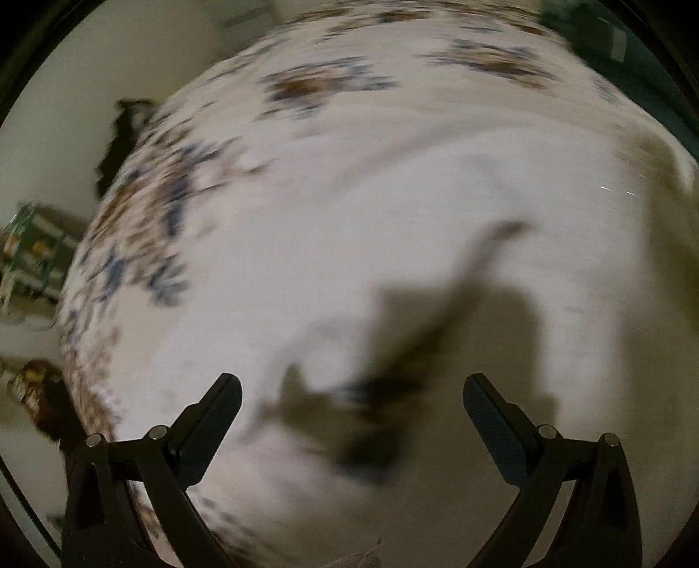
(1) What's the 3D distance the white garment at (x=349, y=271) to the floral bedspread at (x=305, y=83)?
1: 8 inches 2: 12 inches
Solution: 2
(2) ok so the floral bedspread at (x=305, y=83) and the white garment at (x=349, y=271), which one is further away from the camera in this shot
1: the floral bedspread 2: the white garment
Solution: 1
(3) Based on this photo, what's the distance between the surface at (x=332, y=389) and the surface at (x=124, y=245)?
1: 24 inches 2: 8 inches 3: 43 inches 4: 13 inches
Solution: 4
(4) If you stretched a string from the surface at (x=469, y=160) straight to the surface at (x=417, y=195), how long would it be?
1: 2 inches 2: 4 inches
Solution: 1
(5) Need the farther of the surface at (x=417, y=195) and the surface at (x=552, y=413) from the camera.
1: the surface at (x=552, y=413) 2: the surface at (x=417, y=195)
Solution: 2
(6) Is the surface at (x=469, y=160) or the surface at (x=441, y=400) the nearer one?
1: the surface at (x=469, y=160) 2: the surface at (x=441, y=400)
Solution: 2
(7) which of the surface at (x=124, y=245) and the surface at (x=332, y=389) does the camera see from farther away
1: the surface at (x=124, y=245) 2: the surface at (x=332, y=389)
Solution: 1
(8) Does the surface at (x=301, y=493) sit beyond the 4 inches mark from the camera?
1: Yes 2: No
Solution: 1
